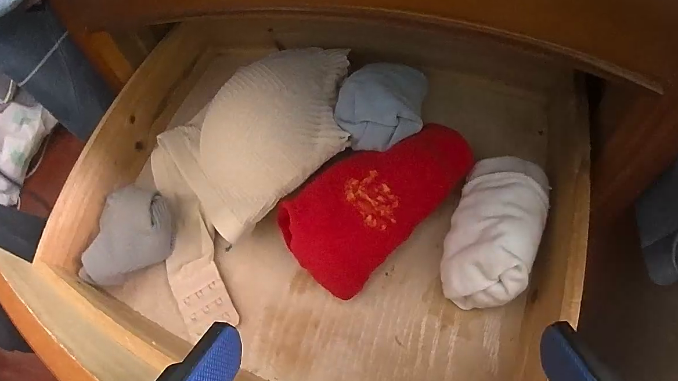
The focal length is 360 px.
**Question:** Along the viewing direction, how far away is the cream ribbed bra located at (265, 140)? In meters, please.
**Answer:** 0.205 m

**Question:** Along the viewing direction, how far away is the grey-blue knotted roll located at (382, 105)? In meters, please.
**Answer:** 0.208 m

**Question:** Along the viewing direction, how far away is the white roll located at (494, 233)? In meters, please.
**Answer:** 0.176 m

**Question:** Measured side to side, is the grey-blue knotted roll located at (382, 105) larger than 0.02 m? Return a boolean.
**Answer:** true

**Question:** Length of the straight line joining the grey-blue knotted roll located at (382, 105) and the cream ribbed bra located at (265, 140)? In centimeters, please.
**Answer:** 7.4 cm

